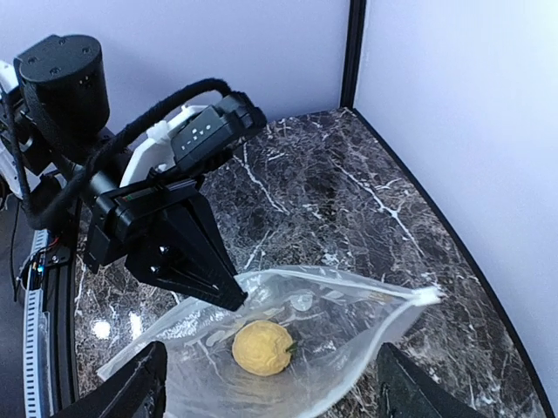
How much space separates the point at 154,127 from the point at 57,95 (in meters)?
0.067

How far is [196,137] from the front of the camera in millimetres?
153

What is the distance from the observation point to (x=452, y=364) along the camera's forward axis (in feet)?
1.169

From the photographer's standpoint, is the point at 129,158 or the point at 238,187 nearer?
the point at 129,158

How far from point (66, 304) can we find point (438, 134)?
2.519ft

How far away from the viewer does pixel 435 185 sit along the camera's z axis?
21.84 inches

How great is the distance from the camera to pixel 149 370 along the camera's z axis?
3.07 inches

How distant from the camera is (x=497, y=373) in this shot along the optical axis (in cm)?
33.3

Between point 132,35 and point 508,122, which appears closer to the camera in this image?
point 508,122

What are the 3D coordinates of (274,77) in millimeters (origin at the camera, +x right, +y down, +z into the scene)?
(8, -324, 687)

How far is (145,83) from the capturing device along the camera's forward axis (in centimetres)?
58.0

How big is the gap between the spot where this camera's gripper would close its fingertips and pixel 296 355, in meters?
0.332

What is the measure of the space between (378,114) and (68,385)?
2.827ft

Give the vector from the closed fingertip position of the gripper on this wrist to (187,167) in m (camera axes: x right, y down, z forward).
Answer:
(-0.047, -0.075, 0.069)

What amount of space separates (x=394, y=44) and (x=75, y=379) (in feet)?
2.877

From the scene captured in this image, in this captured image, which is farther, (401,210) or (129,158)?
(401,210)

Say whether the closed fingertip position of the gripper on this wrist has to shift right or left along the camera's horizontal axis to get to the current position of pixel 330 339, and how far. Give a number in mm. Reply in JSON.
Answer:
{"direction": "right", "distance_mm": 84}

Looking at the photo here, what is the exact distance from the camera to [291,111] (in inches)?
30.74

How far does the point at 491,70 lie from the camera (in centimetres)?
34.1

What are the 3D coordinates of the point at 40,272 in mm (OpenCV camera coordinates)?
(-466, 126, 471)

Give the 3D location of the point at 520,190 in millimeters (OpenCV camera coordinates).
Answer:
(387, -30, 352)

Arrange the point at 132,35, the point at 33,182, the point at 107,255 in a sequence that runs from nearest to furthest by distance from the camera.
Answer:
the point at 107,255
the point at 33,182
the point at 132,35

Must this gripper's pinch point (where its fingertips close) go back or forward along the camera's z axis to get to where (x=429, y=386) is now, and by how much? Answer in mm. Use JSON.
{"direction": "back", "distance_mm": 31}

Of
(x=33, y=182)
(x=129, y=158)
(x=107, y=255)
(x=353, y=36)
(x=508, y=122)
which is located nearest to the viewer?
(x=107, y=255)

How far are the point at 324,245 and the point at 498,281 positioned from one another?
1.112ft

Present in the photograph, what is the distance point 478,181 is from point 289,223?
35.2 centimetres

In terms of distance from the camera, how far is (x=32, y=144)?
0.186m
